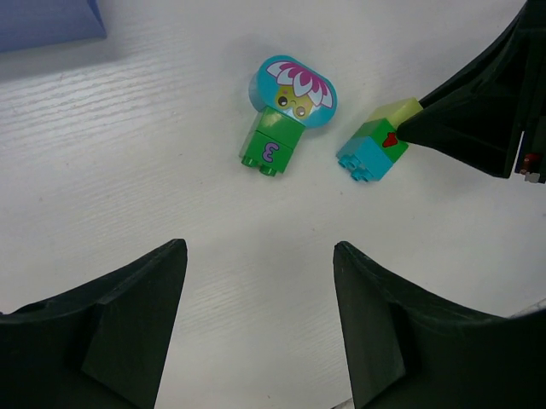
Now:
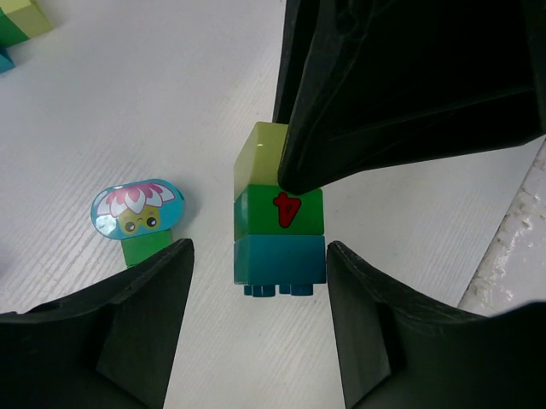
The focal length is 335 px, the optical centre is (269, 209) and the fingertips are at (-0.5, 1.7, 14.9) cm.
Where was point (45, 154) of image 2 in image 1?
out of view
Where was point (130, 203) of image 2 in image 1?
[296, 82]
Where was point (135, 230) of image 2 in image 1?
[284, 107]
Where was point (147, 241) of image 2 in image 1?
[286, 123]
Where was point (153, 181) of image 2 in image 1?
[326, 81]
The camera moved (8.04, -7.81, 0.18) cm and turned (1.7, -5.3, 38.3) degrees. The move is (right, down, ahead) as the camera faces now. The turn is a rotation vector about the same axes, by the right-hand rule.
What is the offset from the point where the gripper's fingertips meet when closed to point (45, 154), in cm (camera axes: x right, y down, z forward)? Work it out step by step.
In image 1: out of view, so can't triangulate
Depth: about 25.6 cm
Right of the camera: about -17.4 cm
Down from the camera: about -4.3 cm
Offset = (right, down, depth) - fingertips = (-17.4, -4.3, 25.6) - (-0.5, 1.7, 14.9) = (-16.9, -6.0, 10.7) cm
Between the fingers? no
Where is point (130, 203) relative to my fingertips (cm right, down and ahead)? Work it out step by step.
In image 1: (296, 82)
Lens distortion: small
Without the rotation = (296, 82) rotated by (-1.7, 5.3, -38.3) degrees = (244, 93)
Shift in x = 244 - 130 = 114 px
Pixels from centre = 244 - 269 = -25 px
Depth = (focal length * move right - pixels from centre * move ahead) / shift = (335 * 8.04 - (-25) * 0.18) / 114 = (2693.4 - (-4.5)) / 114 = 2697.9 / 114 = 23.7 cm
Right of the camera = (x - centre x) * depth / focal length = (130 - 269) * 23.7 / 335 = -9.8 cm
Down from the camera = (y - centre y) * depth / focal length = (203 - 209) * 23.7 / 335 = -0.4 cm
Offset = (right, down, depth) - fingertips = (-9.8, -0.4, 23.7) - (-0.5, 1.7, 14.9) = (-9.3, -2.1, 8.8) cm
Between the fingers? no
